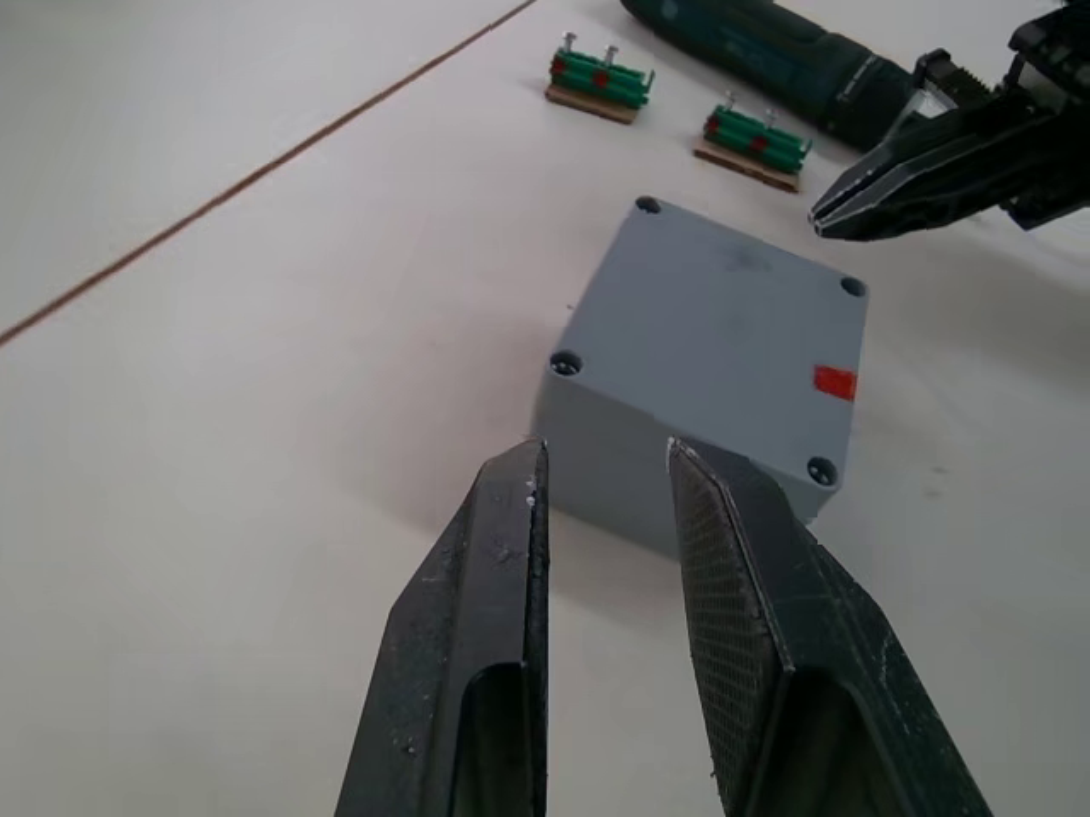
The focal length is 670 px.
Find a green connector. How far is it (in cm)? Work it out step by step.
Location: (777, 148)
Edges: (706, 119), (802, 159)
Apparent span = sqrt((802 - 706)**2 + (159 - 119)**2) = 104 px
Actual span ~ 4.6 cm
Depth = focal length * actual span / apparent span = 670 * 4.6 / 104 = 29.6 cm
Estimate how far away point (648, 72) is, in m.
0.336
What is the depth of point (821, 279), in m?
0.185
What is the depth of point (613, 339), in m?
0.159
